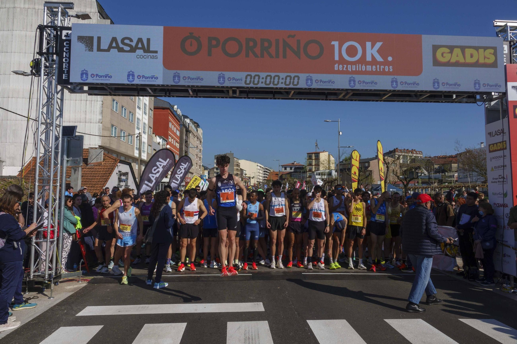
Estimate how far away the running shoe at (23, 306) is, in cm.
489.4
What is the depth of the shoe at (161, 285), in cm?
596.3
